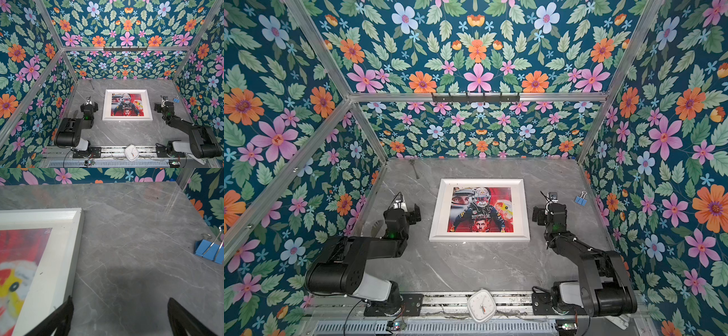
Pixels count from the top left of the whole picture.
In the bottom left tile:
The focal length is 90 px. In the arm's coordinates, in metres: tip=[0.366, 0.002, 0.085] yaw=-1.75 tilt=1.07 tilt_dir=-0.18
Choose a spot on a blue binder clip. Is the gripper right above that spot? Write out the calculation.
Blue binder clip: pixel (211, 251)
Where the gripper would land: (119, 308)
Gap right in the picture ≈ 0.190 m
Gap up in the picture ≈ 0.092 m
Picture right, in the arm's axes = (cos(yaw), sin(yaw)) = (cos(-1.75), sin(-1.75)) = (-0.178, -0.984)
Picture up, in the arm's axes = (-sin(yaw), cos(yaw)) = (0.984, -0.178)
Move = gap right · picture right + gap up · picture up = 0.190 · (-0.178, -0.984) + 0.092 · (0.984, -0.178) = (0.057, -0.203) m
Goal = tip + move = (0.366, 0.002) + (0.057, -0.203) = (0.423, -0.201) m
Distance to move = √(0.057² + (-0.203)²) = 0.211 m
Lined up (within 0.02 m)? 0.211 ≥ 0.02, so no
